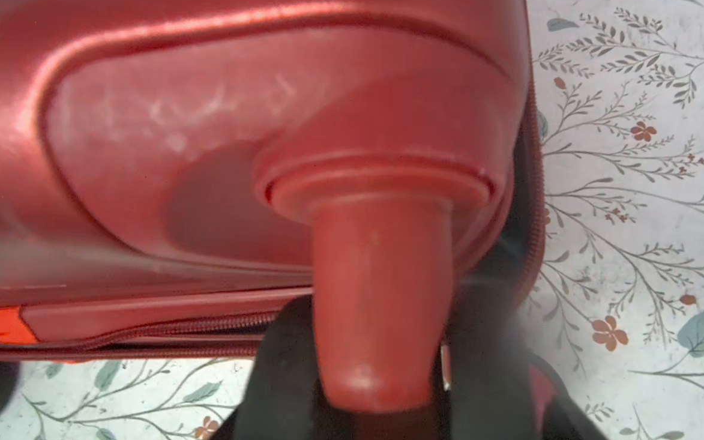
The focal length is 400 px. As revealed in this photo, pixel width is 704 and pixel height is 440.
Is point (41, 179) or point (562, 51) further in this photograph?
point (562, 51)

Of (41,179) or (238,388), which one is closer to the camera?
(41,179)

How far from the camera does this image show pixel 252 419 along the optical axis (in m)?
0.068

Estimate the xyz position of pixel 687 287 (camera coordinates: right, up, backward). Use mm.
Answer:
(199, -38, -216)

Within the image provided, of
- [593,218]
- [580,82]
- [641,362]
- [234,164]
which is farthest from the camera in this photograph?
[580,82]

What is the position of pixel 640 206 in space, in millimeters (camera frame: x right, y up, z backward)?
(185, 8, -234)

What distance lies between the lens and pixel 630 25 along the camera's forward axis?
26.3 centimetres

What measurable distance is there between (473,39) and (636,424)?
24.5 cm

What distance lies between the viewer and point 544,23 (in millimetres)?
285

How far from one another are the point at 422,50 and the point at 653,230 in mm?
250

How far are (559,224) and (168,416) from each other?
0.286 meters

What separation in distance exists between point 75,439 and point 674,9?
511 millimetres

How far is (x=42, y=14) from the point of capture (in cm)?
6.4

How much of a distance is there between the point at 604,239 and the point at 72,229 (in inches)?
10.29

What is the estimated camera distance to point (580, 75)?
0.872 ft

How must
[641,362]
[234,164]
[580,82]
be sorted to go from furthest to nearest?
[580,82], [641,362], [234,164]

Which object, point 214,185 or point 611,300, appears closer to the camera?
point 214,185

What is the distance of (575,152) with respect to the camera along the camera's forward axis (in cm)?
25.4

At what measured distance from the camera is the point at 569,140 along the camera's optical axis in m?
0.258

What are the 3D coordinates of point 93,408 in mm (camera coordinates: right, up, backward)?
(-175, -120, -317)

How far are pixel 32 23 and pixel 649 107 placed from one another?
1.024 ft

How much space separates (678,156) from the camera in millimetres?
233

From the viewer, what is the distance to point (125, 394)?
312 millimetres
